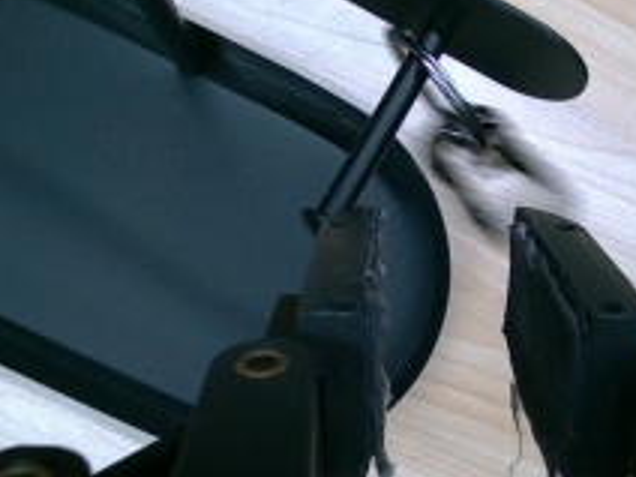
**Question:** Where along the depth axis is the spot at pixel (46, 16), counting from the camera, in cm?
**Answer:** Roughly 30.2 centimeters.

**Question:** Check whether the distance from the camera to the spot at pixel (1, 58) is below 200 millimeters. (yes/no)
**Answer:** No.

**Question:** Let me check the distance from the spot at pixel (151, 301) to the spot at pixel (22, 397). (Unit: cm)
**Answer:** Roughly 6.7 centimeters.

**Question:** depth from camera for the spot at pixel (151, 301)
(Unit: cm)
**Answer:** Roughly 29.4 centimeters.

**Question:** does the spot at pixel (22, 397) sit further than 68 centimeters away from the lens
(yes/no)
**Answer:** No.

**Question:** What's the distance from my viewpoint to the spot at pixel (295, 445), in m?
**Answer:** Roughly 0.063 meters.

